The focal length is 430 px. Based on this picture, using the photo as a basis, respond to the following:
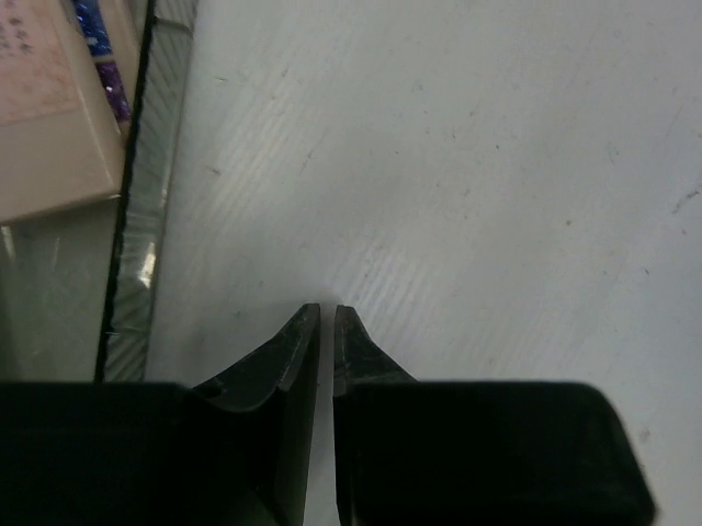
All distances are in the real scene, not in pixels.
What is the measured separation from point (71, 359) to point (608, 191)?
0.207 m

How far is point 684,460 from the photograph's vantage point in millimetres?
189

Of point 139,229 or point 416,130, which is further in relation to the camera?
point 416,130

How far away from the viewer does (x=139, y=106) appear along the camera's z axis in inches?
3.74

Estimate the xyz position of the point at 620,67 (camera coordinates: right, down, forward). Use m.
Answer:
(0.111, -0.080, 0.170)

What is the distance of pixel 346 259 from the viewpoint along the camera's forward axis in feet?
0.505

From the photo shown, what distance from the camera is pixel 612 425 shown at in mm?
32

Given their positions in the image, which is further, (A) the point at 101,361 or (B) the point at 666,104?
(B) the point at 666,104

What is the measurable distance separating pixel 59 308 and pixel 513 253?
6.33 inches

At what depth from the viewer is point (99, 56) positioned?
125mm

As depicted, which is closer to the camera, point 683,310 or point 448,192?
point 448,192

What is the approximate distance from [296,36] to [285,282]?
8.4 centimetres

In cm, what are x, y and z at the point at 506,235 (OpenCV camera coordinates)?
(6.3, -1.2, 16.5)

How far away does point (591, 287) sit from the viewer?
0.572 feet

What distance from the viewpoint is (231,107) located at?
5.63 inches

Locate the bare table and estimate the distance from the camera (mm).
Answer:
(493, 166), 163 mm

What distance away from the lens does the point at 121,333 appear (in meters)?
0.100

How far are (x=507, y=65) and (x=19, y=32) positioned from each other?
0.152 metres
